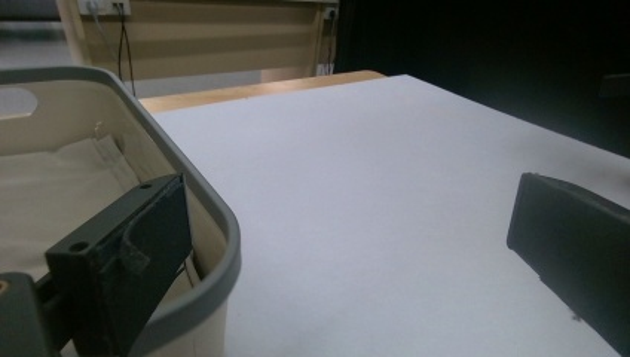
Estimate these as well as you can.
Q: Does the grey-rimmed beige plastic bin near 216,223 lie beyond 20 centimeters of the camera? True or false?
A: False.
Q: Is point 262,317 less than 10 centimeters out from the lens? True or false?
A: False.
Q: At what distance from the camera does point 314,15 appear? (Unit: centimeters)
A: 183.6 centimeters.
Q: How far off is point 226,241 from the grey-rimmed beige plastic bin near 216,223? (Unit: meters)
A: 0.015 meters.
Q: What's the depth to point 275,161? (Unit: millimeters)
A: 356 millimeters.
